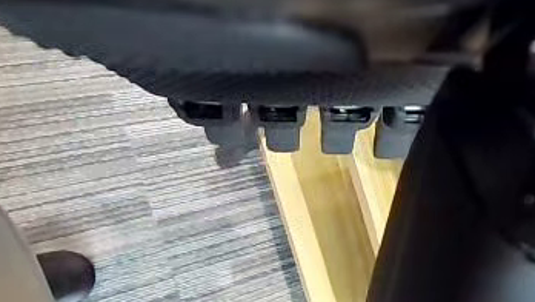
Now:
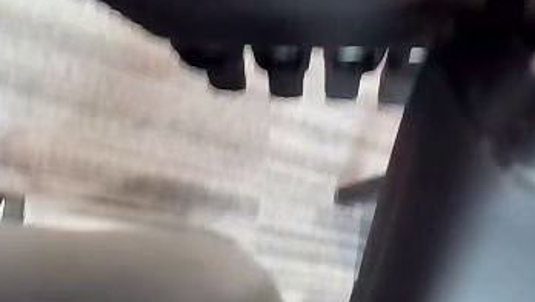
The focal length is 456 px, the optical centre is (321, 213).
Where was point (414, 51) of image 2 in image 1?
on the gripper
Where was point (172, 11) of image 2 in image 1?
on the gripper
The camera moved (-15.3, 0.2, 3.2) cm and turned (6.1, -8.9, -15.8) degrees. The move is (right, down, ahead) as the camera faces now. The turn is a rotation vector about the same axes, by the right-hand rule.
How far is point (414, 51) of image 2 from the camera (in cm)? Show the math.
Same point in image 1: it moves with the camera, so can't triangulate
Depth by eye ≈ 5.9 cm
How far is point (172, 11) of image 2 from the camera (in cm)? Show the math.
Same point in image 1: it moves with the camera, so can't triangulate
Depth by eye ≈ 4.3 cm
